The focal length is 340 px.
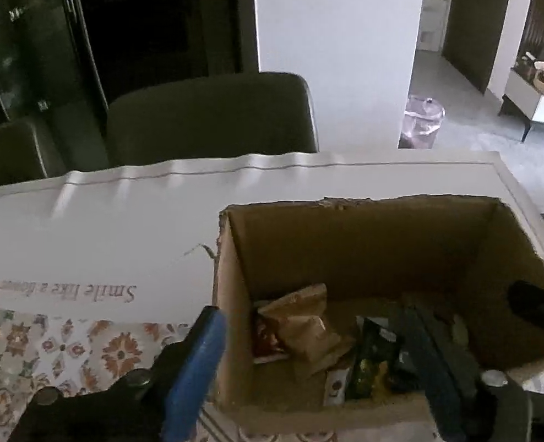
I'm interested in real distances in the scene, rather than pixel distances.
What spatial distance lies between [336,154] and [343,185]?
0.077 meters

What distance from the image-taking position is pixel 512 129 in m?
1.856

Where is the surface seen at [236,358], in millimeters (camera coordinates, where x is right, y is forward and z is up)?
(-27, 229, -98)

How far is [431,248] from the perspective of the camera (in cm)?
27.8

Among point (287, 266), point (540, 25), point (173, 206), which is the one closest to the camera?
point (287, 266)

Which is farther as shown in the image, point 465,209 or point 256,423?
point 465,209

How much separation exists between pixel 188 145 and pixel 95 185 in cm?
18.0

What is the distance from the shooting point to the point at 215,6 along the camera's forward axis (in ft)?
3.647

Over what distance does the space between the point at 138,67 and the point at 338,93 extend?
87.5cm

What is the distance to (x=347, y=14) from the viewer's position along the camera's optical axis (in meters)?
1.004

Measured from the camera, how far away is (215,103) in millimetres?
535

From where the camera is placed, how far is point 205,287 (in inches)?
15.09

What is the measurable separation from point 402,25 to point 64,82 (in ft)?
4.756

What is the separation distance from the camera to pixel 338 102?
1273 mm

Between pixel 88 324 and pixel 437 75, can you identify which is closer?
pixel 88 324

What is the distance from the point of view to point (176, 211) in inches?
18.58

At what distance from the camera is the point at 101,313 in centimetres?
36.7

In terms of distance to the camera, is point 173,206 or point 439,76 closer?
point 173,206

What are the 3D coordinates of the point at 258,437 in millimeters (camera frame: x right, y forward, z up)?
(-18, 265, -197)

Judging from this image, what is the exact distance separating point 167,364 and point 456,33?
11.221 ft

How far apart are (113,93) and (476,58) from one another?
8.773 feet

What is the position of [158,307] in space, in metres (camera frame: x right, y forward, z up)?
(-0.133, 0.369, -0.098)

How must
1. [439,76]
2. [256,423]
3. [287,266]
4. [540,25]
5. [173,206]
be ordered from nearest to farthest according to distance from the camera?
1. [256,423]
2. [287,266]
3. [173,206]
4. [540,25]
5. [439,76]
